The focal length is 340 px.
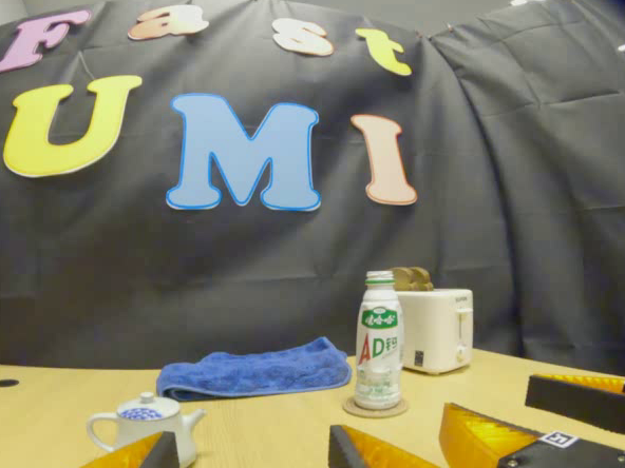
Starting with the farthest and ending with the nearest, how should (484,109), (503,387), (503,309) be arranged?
(484,109) → (503,309) → (503,387)

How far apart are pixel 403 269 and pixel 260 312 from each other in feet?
1.08

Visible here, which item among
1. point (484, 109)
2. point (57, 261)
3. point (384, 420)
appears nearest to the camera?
point (384, 420)

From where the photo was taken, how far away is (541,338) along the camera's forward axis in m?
0.71

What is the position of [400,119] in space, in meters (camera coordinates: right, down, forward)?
(0.281, -0.408, 0.979)

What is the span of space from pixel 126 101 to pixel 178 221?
379mm

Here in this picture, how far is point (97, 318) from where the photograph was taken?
59.2 cm

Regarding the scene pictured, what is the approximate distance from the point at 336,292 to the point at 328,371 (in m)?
0.27

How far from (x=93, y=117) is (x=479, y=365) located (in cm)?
105.4

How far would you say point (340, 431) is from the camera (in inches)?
4.87

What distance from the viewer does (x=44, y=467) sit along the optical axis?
0.18 m

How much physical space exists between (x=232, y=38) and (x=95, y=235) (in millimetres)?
741

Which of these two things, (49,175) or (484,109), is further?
(484,109)

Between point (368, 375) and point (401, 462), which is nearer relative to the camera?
point (401, 462)

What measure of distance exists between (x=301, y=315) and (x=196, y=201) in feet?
1.23

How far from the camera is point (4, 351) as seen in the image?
48.2 cm

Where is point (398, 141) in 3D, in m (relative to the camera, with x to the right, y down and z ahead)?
(0.260, -0.315, 0.956)

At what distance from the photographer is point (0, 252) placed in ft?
1.68

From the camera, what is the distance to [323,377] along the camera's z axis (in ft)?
1.78

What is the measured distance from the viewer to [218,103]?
0.77 meters

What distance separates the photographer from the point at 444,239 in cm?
93.3

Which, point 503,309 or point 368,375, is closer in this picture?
point 368,375

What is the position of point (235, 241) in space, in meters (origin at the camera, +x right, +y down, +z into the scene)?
(-0.167, 0.018, 0.736)
